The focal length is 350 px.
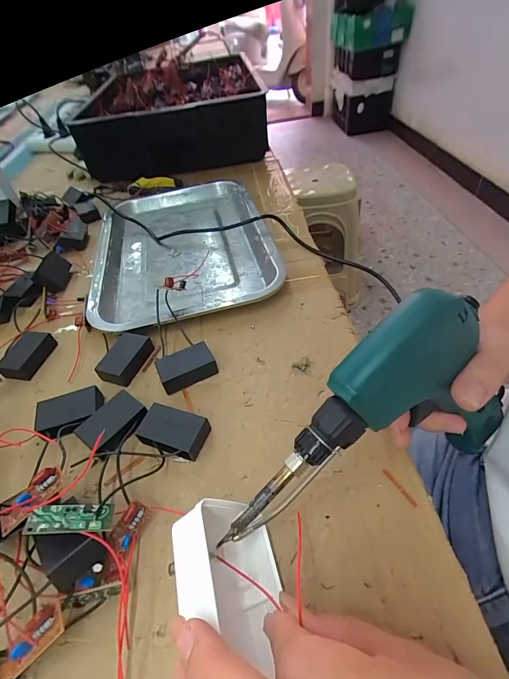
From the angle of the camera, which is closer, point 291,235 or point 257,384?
point 257,384

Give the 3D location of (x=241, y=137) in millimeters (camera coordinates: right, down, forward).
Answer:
(-22, -351, 603)

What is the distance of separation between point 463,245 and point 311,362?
1938mm

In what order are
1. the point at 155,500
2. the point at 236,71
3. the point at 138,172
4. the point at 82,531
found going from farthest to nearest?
the point at 236,71, the point at 138,172, the point at 155,500, the point at 82,531

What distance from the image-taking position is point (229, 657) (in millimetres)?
123

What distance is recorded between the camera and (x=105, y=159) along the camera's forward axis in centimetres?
64.8

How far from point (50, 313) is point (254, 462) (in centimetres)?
28.9

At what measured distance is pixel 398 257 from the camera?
181.9cm

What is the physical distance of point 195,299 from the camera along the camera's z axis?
382 mm

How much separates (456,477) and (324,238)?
1.495m

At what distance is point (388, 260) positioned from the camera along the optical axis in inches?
71.03

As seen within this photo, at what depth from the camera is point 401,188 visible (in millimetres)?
2391

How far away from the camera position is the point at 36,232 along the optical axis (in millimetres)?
491

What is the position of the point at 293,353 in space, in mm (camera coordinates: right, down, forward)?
(35, 13, 310)

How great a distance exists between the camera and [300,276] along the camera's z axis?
1.273 feet

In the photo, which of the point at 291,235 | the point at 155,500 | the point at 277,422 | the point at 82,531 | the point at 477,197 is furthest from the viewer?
the point at 477,197

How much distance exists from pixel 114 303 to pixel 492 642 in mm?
398

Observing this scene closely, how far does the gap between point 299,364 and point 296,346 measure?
0.075 ft

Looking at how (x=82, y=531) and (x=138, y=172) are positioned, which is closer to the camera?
(x=82, y=531)

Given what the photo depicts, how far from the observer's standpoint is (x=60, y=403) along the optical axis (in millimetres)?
284

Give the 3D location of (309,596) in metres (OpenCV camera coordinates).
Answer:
(0.030, 0.141, 0.190)

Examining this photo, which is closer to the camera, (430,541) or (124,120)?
(430,541)

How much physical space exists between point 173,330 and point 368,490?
0.733 ft
